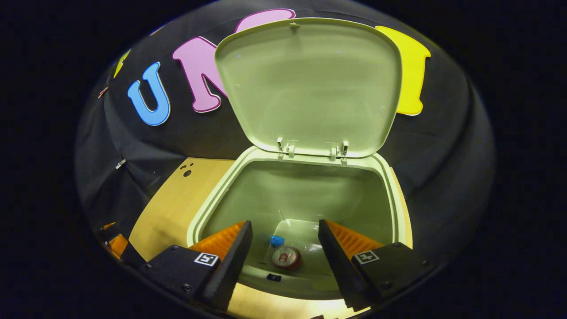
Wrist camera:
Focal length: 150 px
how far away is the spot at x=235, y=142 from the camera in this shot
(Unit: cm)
about 49.4 centimeters
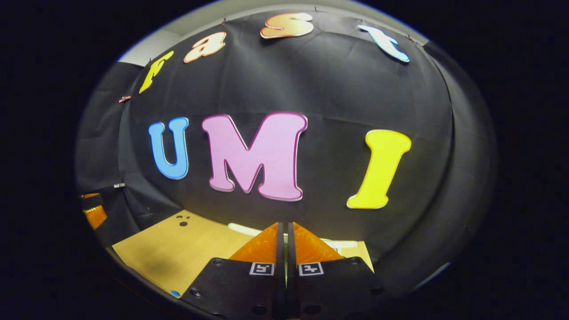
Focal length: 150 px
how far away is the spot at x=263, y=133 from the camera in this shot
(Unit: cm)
about 38.7 centimeters
